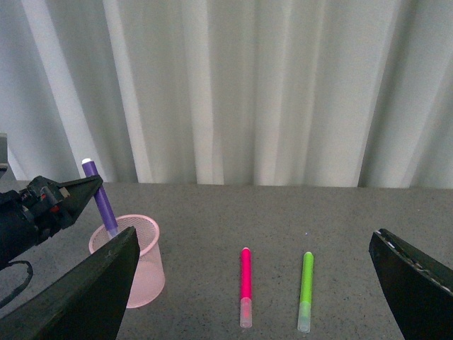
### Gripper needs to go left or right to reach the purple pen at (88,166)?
left

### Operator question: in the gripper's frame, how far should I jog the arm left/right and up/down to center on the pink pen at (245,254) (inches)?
0.9 right, 10.7 down

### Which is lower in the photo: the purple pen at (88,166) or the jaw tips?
the jaw tips

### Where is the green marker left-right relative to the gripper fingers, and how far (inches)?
4.5 right

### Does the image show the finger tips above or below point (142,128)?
below

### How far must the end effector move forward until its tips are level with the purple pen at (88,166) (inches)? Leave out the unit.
8.7

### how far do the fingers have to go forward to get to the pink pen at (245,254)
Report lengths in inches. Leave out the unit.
9.9

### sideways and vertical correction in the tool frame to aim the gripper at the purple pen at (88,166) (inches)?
6.9 left, 3.6 down

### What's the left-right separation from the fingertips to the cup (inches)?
4.4 left

